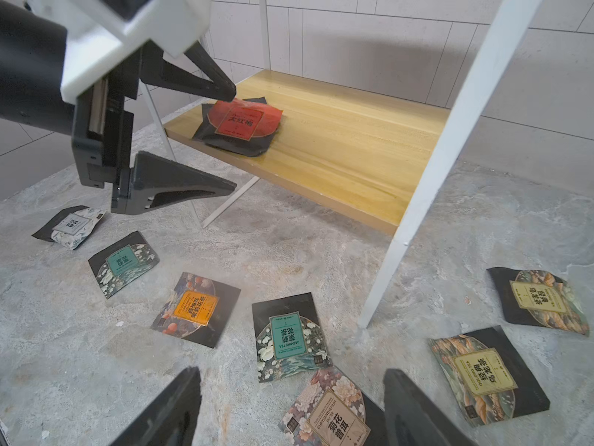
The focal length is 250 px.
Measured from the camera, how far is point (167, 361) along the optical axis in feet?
0.92

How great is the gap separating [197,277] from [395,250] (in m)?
0.28

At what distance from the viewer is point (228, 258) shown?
1.227 feet

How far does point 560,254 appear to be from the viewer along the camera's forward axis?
365mm

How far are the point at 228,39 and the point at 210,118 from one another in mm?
552

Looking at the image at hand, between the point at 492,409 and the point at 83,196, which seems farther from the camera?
the point at 83,196

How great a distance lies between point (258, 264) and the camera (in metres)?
0.36

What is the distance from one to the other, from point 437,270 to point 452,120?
0.28 metres

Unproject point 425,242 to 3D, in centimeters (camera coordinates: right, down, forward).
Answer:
(19.4, 2.9, 38.3)

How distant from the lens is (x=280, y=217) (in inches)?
16.83

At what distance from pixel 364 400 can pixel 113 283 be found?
36.2 cm

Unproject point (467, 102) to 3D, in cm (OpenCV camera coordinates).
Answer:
(7.8, -5.1, 12.0)

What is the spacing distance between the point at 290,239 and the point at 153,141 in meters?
0.47

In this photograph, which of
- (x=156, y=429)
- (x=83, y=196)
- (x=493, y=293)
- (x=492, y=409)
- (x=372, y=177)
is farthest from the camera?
(x=83, y=196)

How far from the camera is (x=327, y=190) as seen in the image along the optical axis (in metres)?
0.21

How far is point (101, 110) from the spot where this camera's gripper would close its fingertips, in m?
0.18

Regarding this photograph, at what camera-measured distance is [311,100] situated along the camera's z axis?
1.077ft

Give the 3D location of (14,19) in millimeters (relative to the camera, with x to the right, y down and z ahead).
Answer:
(-143, -96, 128)

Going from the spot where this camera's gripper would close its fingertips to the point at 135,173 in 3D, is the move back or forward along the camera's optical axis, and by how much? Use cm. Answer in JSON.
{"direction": "forward", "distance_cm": 7.3}

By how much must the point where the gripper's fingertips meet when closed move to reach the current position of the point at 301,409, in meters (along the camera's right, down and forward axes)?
(0.006, 0.121, 0.153)

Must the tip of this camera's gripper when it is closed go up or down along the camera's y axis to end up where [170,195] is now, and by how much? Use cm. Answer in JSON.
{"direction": "up", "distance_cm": 7.6}

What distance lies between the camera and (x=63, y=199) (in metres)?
0.48

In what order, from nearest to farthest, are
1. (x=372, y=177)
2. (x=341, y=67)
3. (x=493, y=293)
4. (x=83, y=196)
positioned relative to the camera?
(x=372, y=177)
(x=493, y=293)
(x=83, y=196)
(x=341, y=67)

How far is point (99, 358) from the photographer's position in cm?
28.3

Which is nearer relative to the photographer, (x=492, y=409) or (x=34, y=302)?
(x=492, y=409)

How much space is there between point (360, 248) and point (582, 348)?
10.29 inches

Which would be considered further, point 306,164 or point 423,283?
point 423,283
